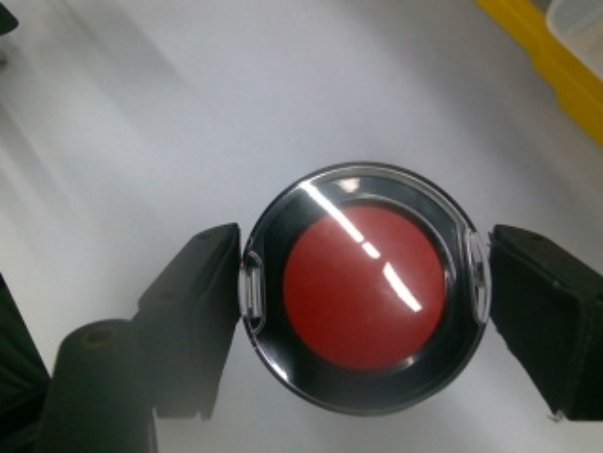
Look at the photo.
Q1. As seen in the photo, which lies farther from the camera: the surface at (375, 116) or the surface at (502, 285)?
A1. The farther one is the surface at (375, 116).

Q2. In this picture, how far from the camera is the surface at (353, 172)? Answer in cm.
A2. Depth: 9 centimetres.

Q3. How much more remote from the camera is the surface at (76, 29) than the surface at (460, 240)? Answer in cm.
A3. 21 centimetres more distance.

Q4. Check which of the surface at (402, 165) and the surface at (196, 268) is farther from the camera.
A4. It's the surface at (402, 165).

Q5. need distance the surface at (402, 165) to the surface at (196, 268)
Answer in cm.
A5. ~18 centimetres

